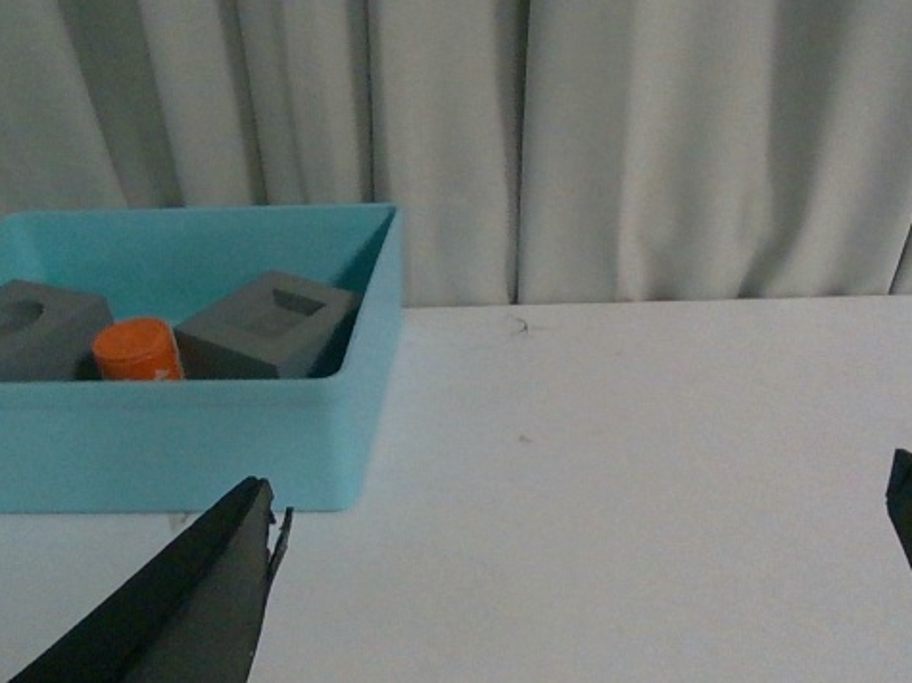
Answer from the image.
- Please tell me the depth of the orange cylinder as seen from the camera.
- roughly 46.0 cm
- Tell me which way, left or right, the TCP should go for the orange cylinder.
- left
